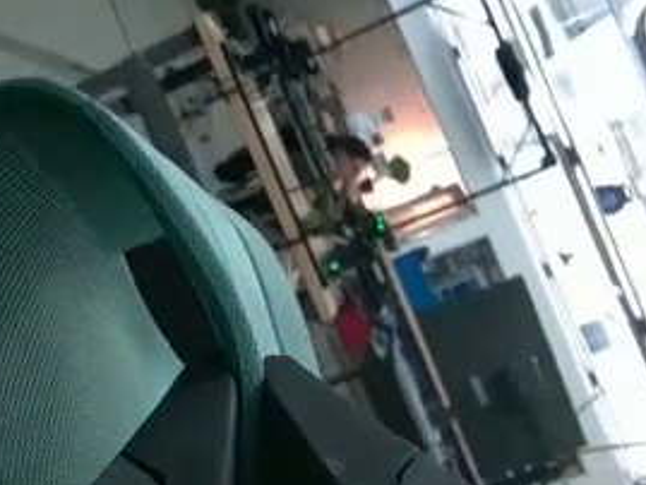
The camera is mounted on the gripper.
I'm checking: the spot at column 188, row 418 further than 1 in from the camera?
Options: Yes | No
Yes
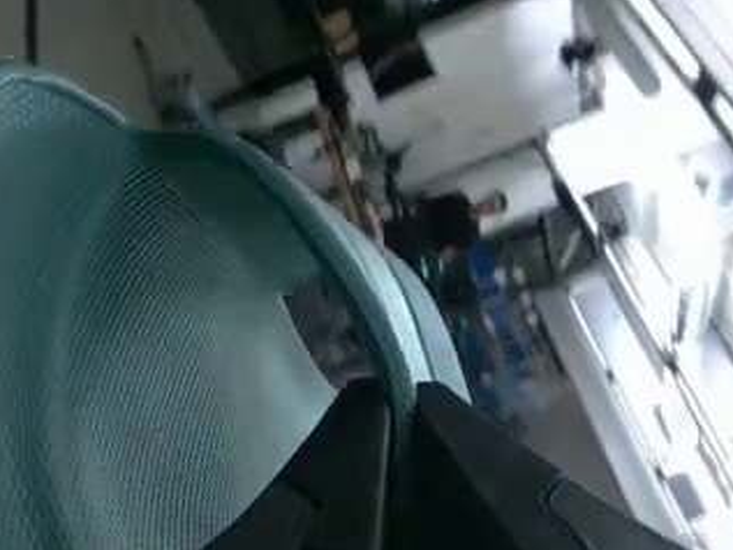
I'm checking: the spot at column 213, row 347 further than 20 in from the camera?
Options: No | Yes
No
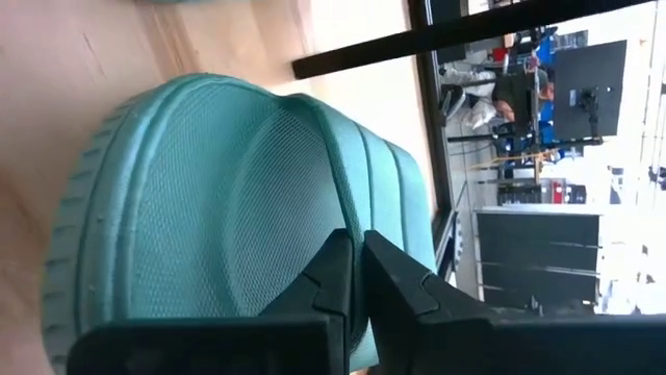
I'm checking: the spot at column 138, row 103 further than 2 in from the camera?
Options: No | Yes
Yes
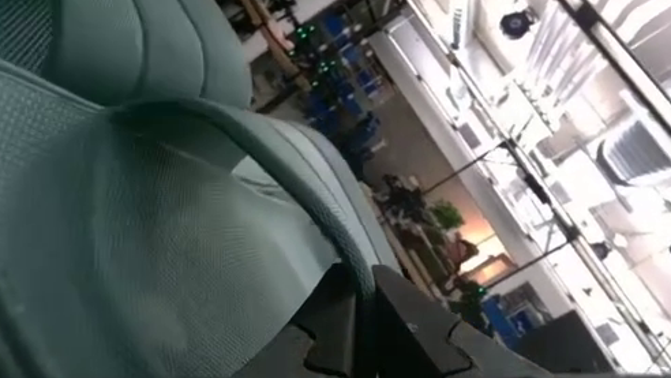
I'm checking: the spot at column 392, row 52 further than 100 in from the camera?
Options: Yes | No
Yes
